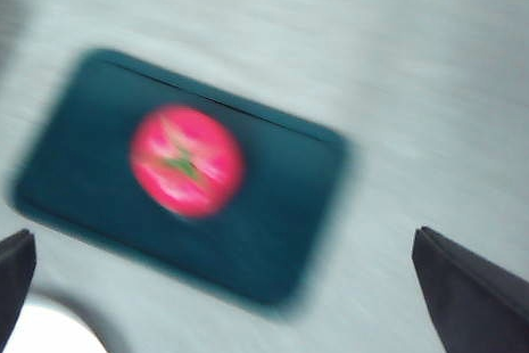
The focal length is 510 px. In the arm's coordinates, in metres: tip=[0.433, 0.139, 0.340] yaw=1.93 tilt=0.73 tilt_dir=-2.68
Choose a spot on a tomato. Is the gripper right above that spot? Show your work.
Tomato: pixel (187, 161)
Going straight down, the gripper lands at: (258, 293)
Offset right in the picture: about -0.048 m
Offset up in the picture: about 0.088 m
Picture right, in the arm's axes = (cos(yaw), sin(yaw)) = (cos(1.93), sin(1.93)) = (-0.352, 0.936)
Picture up, in the arm's axes = (-sin(yaw), cos(yaw)) = (-0.936, -0.352)
Move = offset right * picture right + offset up * picture up = -0.048 * (-0.352, 0.936) + 0.088 * (-0.936, -0.352) = (-0.065, -0.076) m
Target = tip + move = (0.433, 0.139) + (-0.065, -0.076) = (0.368, 0.063) m
Length of the move = sqrt((-0.065)^2 + (-0.076)^2) = 0.100 m
Lined up (within 0.02 m)? 0.100 >= 0.02, so no
